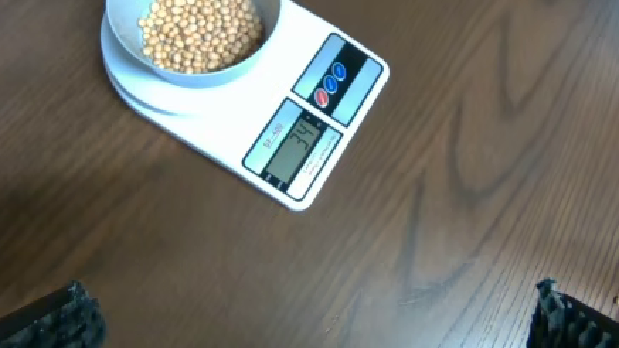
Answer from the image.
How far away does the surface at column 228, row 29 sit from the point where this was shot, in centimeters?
35.1 centimeters
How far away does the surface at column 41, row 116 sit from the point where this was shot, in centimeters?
36.8 centimeters
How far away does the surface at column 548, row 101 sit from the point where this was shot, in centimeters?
41.9 centimeters
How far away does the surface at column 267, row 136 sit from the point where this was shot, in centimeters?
36.0 centimeters
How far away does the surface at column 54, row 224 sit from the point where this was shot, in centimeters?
34.7 centimeters
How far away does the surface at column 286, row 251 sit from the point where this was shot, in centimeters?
35.9 centimeters
